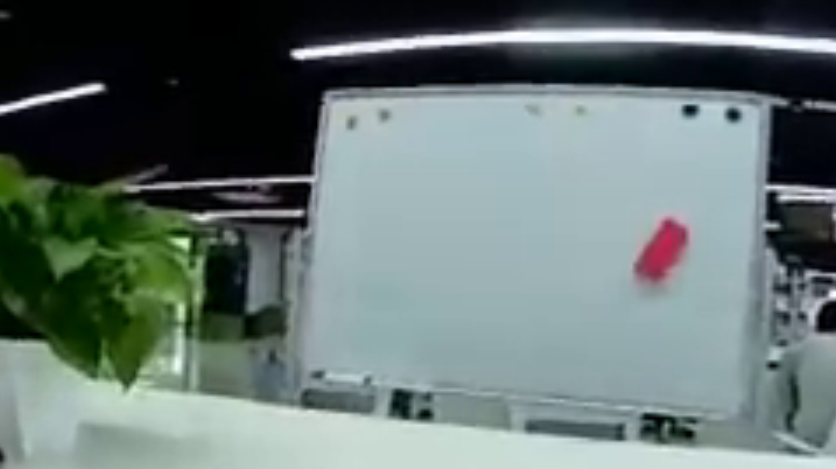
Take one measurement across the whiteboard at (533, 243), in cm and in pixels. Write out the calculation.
Physical size ≈ 60.4 cm
Endpoints: (529, 395), (538, 87)
Apparent size = √((538 − 529)² + (395 − 87)²) = 308 px
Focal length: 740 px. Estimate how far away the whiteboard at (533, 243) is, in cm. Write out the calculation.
Depth = focal length × physical size / apparent size = 740 × 60.4 / 308 = 145.1 cm
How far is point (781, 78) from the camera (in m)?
4.427
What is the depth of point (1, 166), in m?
0.626
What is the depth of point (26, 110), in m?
4.623
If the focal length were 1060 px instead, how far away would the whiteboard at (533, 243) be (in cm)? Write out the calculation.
Depth = focal length × physical size / apparent size = 1060 × 60.4 / 308 = 207.9 cm
